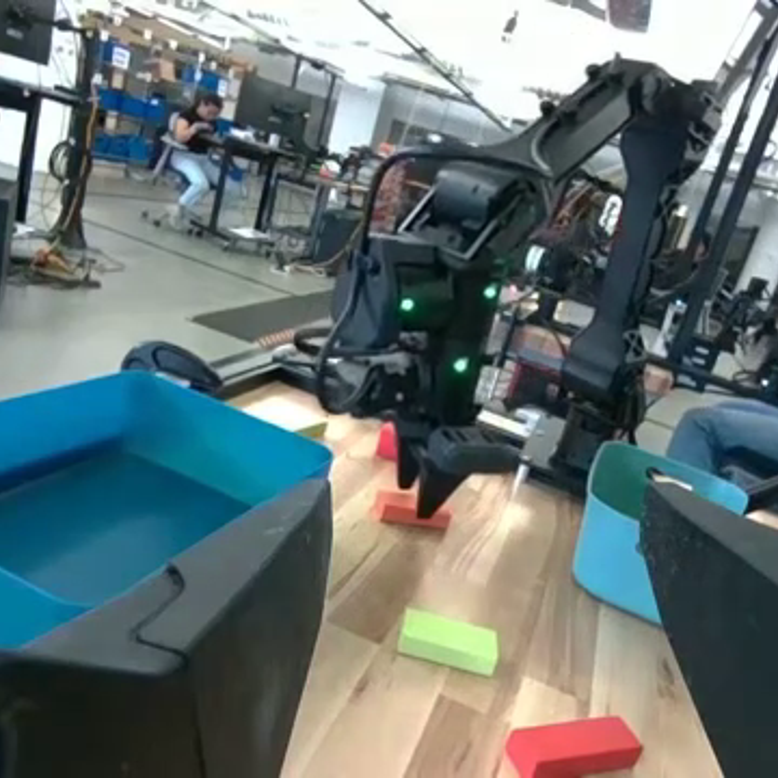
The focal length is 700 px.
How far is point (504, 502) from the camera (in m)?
0.689
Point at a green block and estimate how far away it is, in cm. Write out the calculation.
Location: (439, 638)
Edges: (403, 629), (499, 656)
Size in the image = √((499 − 403)² + (656 − 629)²) = 100 px
Real size ≈ 6.1 cm
Distance from the camera = focal length × real size ÷ size in the image = 700 × 6.1 ÷ 100 = 42.7 cm
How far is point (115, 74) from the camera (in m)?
4.516
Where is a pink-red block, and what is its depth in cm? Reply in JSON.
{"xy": [597, 742], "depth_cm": 38.1}
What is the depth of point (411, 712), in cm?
38.3
